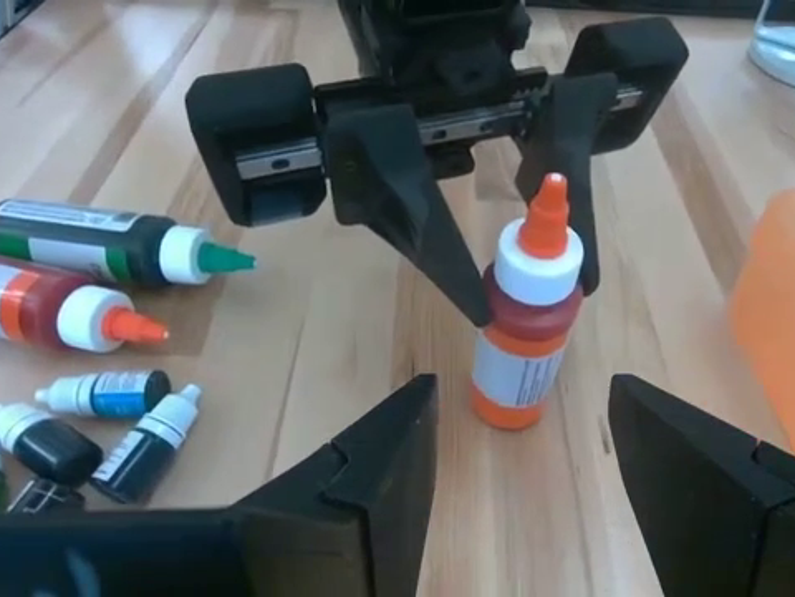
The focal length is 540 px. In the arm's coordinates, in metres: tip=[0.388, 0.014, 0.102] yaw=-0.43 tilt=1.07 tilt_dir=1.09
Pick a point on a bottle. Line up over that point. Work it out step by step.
Bottle: pixel (520, 339)
Spot straight below the gripper: (472, 560)
Gap right in the picture ~ 0.009 m
Gap up in the picture ~ 0.054 m
Picture right, in the arm's axes = (cos(yaw), sin(yaw)) = (cos(-0.43), sin(-0.43)) = (0.909, -0.417)
Picture up, in the arm's axes = (-sin(yaw), cos(yaw)) = (0.417, 0.909)
Move = gap right * picture right + gap up * picture up = 0.009 * (0.909, -0.417) + 0.054 * (0.417, 0.909) = (0.031, 0.045) m
Goal = tip + move = (0.388, 0.014) + (0.031, 0.045) = (0.419, 0.059) m
Distance to move = sqrt(0.031**2 + 0.045**2) = 0.055 m
Lined up before moving (within 0.02 m)? 0.055 >= 0.02, so no
